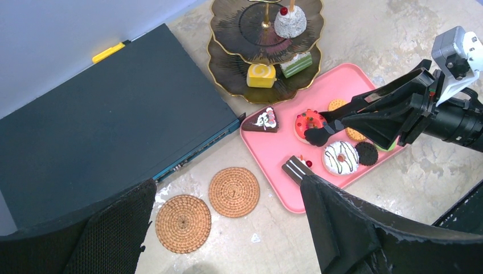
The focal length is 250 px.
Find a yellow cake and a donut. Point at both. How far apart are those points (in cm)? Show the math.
Yellow cake: at (260, 75), depth: about 50.1 cm
Donut: at (341, 155), depth: about 47.2 cm
Difference across the image: about 22.3 cm
Depth difference = 50.1 - 47.2 = 2.9 cm
Straight-line distance = sqrt(difference across the image^2 + depth difference^2) = sqrt(22.3^2 + 2.9^2) = 22.5 cm
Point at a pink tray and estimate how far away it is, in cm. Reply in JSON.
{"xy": [344, 82], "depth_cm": 53.8}
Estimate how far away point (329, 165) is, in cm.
47.0
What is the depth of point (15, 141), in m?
0.484
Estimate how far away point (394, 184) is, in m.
0.480
